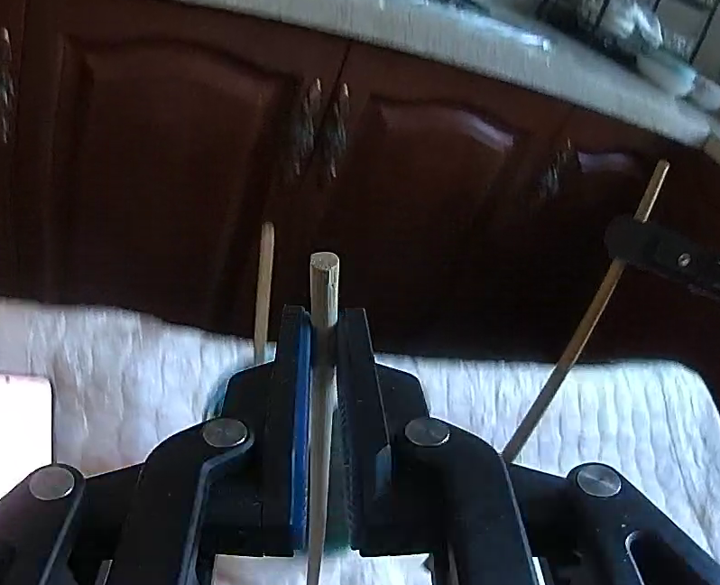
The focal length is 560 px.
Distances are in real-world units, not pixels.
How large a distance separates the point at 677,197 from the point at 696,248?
0.966m

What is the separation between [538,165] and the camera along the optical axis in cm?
86.9

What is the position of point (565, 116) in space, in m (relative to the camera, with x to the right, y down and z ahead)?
(0.331, -0.268, 0.811)

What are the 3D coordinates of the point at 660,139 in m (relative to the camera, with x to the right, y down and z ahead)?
(0.575, -0.263, 0.916)

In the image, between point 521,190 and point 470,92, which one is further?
point 521,190

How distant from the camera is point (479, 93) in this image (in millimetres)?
736

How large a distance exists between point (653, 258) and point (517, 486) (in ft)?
0.537

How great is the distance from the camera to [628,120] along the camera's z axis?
0.839 meters

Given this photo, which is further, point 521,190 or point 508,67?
point 521,190

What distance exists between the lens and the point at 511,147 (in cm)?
82.8

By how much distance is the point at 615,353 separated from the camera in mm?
1136

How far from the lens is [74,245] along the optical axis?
0.721 m

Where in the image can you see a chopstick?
(322, 416)

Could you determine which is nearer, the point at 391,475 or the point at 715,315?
the point at 391,475

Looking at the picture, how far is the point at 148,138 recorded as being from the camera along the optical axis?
0.643 meters

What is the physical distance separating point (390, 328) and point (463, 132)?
0.407 metres

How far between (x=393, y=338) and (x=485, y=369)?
541mm

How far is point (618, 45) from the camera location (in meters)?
1.102
